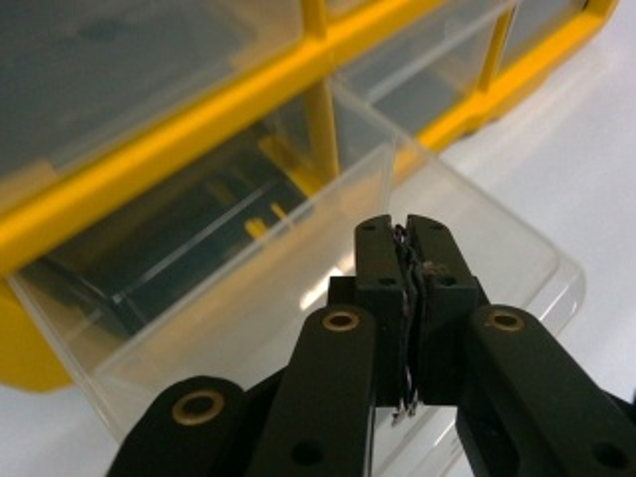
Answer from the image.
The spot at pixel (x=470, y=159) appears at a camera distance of 26.2 cm.
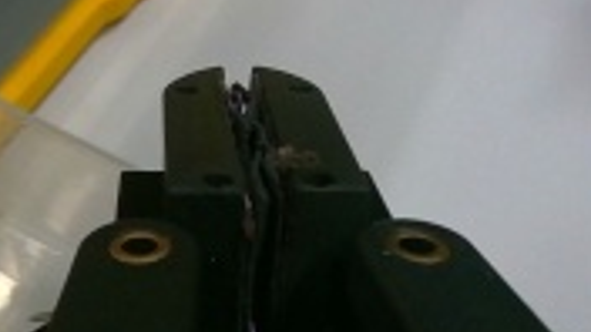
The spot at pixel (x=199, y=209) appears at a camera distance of 8.1 cm.
